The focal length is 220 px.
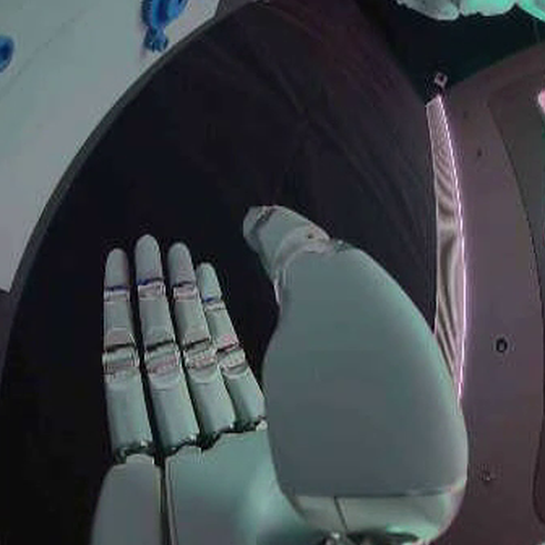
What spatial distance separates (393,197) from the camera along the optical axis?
3.684 ft

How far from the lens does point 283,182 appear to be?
0.736 meters

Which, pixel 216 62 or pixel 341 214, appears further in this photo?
pixel 341 214

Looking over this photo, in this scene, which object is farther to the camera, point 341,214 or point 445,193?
point 445,193

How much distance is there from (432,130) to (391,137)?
3.252 feet

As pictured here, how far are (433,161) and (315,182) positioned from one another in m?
1.574

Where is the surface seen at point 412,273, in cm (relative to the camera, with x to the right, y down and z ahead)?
(82.1, -1.2, 112.4)

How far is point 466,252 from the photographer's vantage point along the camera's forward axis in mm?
1210

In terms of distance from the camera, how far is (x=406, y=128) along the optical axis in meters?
1.397

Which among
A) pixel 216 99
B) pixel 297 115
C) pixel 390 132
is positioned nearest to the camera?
pixel 216 99

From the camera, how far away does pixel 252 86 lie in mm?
720

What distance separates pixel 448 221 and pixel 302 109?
1344mm

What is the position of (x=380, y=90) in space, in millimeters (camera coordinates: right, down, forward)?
(772, -1092, 1297)

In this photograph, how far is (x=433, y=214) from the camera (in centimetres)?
140.9

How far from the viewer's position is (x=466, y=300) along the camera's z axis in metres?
1.143

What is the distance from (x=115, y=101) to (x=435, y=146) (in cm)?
235.2

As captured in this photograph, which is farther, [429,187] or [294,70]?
[429,187]

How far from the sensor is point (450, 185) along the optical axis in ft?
4.635

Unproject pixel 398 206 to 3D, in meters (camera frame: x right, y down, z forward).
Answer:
(0.728, -0.322, 1.136)

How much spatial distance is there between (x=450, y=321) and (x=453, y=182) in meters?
0.955

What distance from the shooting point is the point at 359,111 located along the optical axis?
108.7cm

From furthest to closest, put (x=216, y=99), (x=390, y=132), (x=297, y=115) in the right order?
(x=390, y=132) → (x=297, y=115) → (x=216, y=99)

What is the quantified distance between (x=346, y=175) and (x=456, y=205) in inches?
46.63
